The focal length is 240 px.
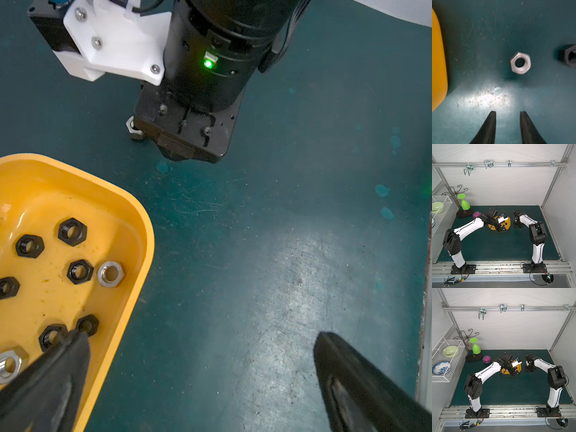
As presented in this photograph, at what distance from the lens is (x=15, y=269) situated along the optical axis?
0.748 ft

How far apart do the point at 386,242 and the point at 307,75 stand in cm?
23.3

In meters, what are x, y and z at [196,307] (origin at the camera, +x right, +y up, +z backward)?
(-0.021, -0.088, -0.251)

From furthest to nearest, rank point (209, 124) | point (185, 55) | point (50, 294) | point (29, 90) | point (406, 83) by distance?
point (406, 83) → point (29, 90) → point (50, 294) → point (209, 124) → point (185, 55)

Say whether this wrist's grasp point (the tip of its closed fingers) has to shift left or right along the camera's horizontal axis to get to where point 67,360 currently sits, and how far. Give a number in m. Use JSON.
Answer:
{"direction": "left", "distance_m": 0.044}

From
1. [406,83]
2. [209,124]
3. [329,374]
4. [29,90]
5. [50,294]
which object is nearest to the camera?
[329,374]

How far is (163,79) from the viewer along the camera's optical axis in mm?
156

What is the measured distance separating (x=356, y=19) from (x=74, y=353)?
0.53 m

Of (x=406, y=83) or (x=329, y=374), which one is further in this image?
(x=406, y=83)

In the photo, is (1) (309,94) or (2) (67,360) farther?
(1) (309,94)

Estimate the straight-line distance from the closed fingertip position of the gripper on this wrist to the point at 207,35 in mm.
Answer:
131

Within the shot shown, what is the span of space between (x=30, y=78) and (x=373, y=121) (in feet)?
1.47

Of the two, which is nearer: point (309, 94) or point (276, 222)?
point (276, 222)

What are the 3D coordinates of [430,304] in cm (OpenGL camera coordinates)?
(24.5, -9.5, -29.6)

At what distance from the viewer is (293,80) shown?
0.34 meters

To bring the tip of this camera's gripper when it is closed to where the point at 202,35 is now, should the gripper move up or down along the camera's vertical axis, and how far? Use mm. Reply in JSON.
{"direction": "up", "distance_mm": 131}

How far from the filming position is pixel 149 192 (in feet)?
0.89

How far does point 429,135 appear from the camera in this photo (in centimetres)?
35.3

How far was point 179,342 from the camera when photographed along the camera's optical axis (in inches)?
9.50

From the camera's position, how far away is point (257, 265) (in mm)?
272

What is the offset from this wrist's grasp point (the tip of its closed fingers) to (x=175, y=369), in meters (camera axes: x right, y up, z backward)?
(-0.033, -0.091, -0.139)

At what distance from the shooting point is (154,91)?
155 mm

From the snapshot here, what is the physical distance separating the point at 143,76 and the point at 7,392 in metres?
0.15

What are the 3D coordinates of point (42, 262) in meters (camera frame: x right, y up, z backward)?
(-0.174, -0.044, -0.234)

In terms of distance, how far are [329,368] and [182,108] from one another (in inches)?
5.84

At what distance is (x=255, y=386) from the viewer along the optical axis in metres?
0.24

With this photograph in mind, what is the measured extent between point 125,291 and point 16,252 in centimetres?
11.5
